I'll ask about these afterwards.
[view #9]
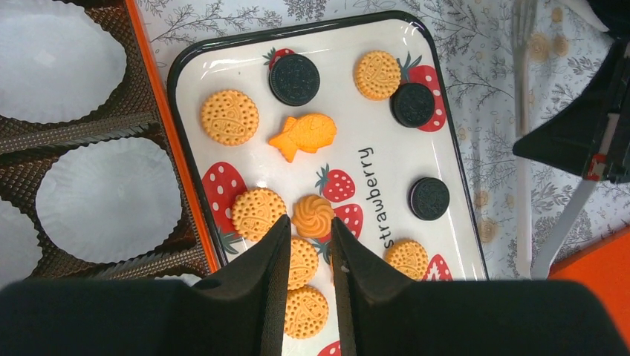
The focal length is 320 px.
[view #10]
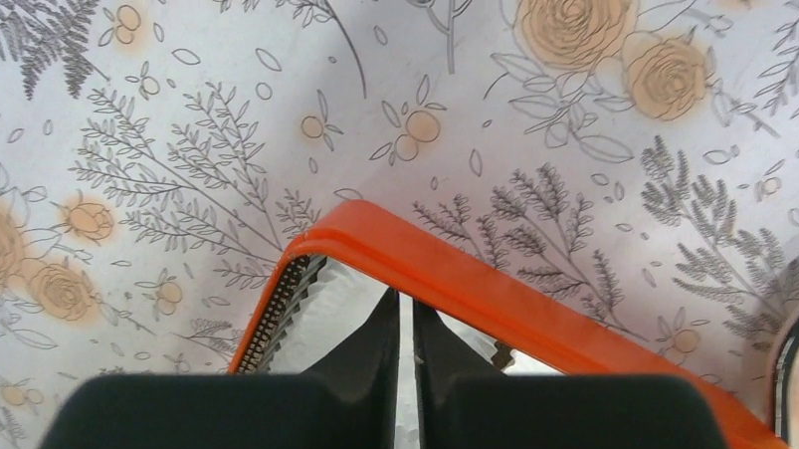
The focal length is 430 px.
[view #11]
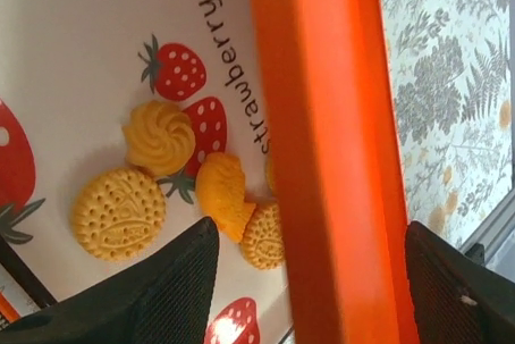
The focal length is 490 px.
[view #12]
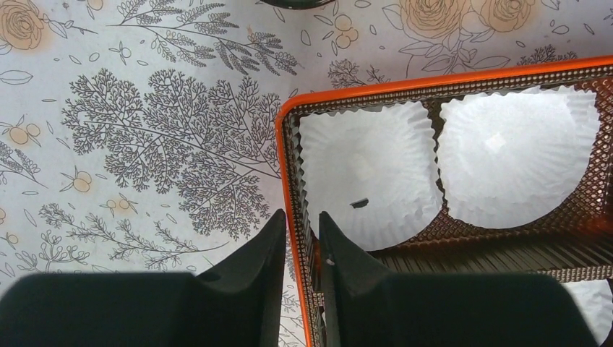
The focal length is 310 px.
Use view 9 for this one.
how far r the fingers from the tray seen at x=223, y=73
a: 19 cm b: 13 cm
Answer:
a
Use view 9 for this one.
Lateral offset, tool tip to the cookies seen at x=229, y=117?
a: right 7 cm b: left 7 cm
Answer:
b
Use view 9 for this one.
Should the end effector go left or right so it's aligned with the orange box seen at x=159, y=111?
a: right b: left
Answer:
b
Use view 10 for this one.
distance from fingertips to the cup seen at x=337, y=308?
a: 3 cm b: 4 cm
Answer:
b
